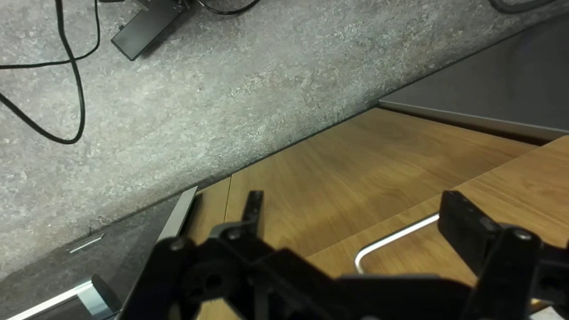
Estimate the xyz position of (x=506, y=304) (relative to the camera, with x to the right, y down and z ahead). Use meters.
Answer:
(0.052, 0.034, 0.076)

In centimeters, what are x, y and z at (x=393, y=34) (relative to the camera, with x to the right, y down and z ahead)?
(32.4, -38.0, 98.5)

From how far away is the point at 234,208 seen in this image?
2.158 feet

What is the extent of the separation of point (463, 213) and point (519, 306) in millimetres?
68

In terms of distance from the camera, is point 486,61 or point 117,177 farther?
point 117,177

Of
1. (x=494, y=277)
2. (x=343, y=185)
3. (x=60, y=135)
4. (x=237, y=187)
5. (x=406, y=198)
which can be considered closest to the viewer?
(x=494, y=277)

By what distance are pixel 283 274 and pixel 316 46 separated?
3.145 feet

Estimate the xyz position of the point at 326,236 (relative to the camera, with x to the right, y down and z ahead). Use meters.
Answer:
(0.052, 0.098, 0.419)

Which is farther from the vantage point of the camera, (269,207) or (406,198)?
(269,207)

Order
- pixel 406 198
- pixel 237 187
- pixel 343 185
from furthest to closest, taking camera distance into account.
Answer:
pixel 237 187
pixel 343 185
pixel 406 198

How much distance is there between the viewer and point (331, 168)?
2.078 ft

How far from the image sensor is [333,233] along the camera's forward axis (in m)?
0.418

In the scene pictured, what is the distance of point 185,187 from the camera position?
102.0 cm

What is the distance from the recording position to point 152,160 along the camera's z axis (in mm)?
987

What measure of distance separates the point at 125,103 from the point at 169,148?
0.176m

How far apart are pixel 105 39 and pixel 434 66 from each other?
971 mm

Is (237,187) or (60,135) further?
(60,135)

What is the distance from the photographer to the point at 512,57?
2.459 ft

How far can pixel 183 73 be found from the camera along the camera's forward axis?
94.2cm

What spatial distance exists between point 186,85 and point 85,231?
55.9 centimetres

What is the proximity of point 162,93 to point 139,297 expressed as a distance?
947 millimetres

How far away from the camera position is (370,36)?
3.213ft

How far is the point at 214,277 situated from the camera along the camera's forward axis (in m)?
0.115
